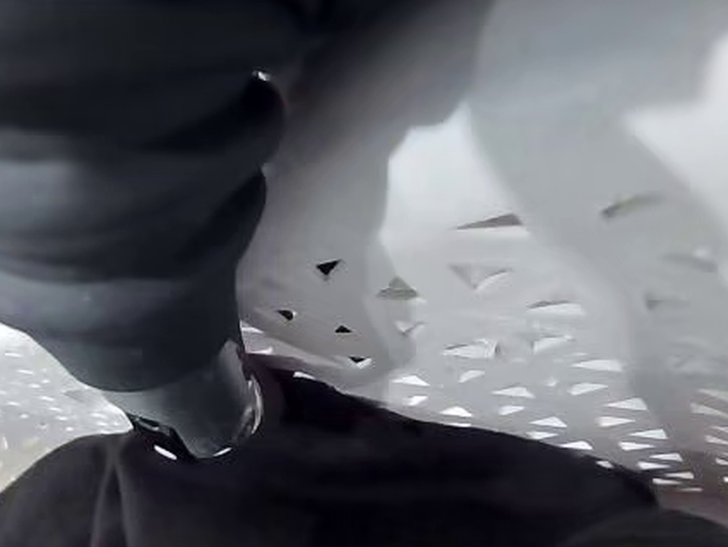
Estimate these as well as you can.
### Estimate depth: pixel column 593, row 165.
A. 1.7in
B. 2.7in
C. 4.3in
B

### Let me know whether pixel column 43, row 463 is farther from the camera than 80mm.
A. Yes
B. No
A

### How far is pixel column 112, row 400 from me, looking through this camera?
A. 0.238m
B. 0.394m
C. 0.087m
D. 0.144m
C

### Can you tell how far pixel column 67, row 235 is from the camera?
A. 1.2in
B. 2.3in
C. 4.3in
B

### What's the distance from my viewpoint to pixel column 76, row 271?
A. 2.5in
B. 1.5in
A

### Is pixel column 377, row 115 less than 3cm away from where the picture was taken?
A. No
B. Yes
A

